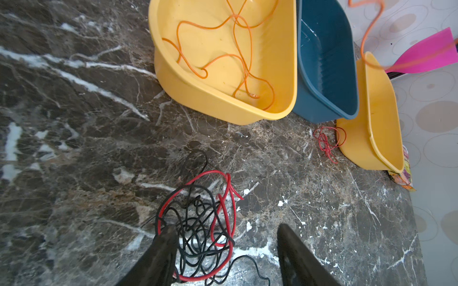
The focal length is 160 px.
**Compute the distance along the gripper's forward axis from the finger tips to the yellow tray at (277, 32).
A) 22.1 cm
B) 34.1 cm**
A) 22.1 cm

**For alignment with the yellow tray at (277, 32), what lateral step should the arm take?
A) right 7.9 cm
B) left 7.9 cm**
A) right 7.9 cm

